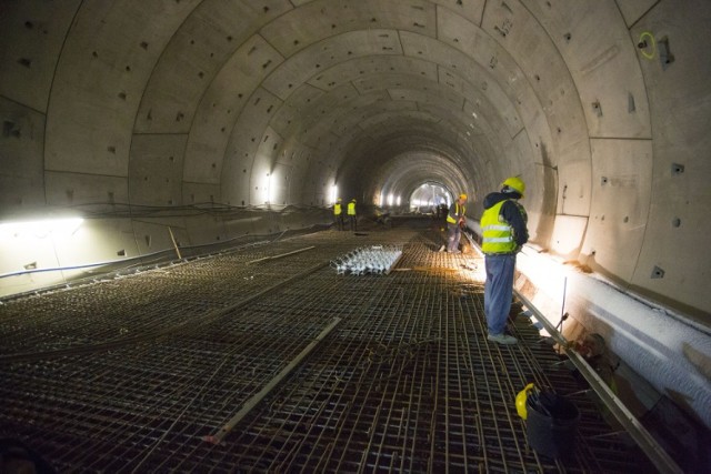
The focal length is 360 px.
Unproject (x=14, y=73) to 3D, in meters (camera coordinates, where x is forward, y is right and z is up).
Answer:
(5.57, -5.20, 2.50)

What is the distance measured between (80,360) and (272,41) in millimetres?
7894

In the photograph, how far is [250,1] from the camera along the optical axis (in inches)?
285

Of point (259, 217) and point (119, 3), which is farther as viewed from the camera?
point (259, 217)

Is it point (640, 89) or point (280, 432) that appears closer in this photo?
point (280, 432)

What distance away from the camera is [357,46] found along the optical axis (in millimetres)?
9750

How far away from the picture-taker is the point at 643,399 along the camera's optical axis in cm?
340

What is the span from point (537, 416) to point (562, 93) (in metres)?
5.35

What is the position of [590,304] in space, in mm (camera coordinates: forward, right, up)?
(4445, 2864, -826)

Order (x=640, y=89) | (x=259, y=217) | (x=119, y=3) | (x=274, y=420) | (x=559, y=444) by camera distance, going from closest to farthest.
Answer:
(x=559, y=444) < (x=274, y=420) < (x=640, y=89) < (x=119, y=3) < (x=259, y=217)

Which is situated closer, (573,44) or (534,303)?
(573,44)

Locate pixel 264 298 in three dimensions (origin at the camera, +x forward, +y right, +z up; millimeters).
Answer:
(5586, -1387, -936)

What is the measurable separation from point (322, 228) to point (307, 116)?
7.41 meters

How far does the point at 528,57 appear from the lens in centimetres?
620

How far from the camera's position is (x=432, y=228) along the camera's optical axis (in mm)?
19844

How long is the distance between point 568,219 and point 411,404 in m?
5.16

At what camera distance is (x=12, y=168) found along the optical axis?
592 cm

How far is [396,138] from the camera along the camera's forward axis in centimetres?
2130

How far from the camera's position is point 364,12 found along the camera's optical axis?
817cm

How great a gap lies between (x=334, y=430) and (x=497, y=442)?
104 centimetres

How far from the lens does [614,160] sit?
4.83 metres

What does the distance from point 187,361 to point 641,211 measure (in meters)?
5.24

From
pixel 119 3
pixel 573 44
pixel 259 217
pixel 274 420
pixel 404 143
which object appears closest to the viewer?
pixel 274 420
